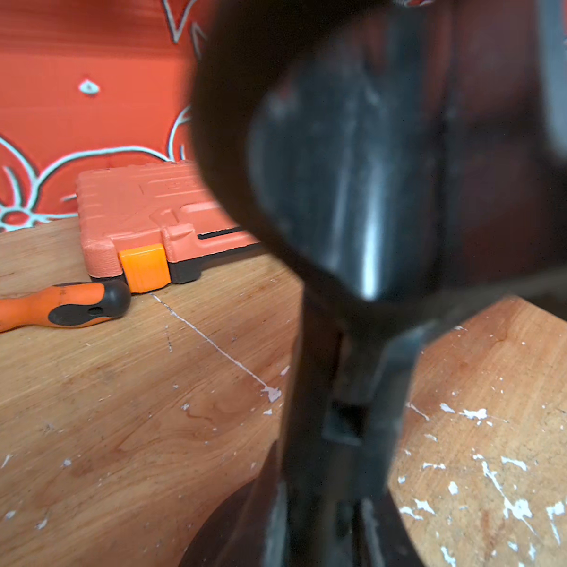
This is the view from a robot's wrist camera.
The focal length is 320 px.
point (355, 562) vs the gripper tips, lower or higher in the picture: Lower
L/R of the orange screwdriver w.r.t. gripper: Left
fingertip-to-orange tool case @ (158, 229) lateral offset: Left 0.144 m
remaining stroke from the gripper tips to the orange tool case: 0.208 m
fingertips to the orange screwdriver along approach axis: 0.146 m
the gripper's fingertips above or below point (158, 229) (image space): Below
